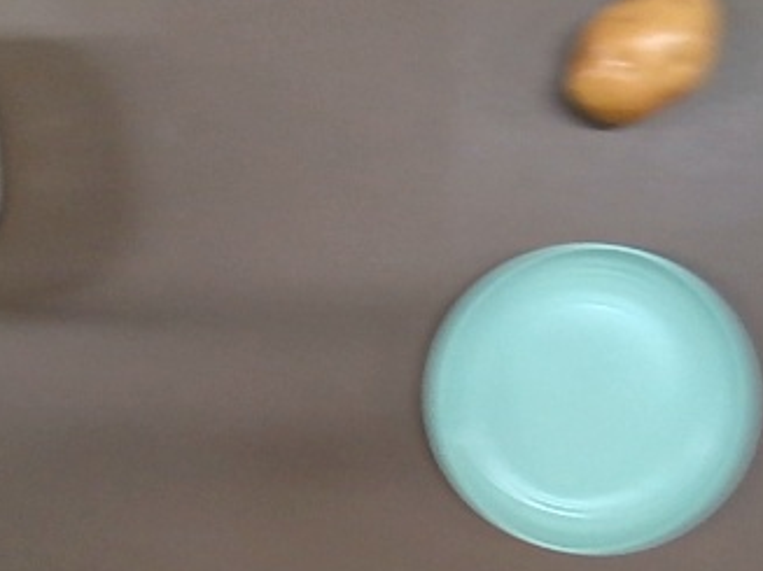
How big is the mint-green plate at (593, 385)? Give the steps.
True size ≈ 21.4 cm
Edges: (423, 399), (761, 399)
Apparent size = 761 − 423 = 338 px
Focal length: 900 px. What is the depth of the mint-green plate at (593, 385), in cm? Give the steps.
Distance from the camera = focal length × true size / apparent size = 900 × 21.4 / 338 = 57.0 cm
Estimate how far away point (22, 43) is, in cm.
60.9
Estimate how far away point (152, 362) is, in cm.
63.0
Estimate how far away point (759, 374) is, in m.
0.567
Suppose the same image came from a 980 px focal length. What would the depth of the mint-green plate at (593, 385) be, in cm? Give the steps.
Distance from the camera = focal length × true size / apparent size = 980 × 21.4 / 338 = 62.0 cm
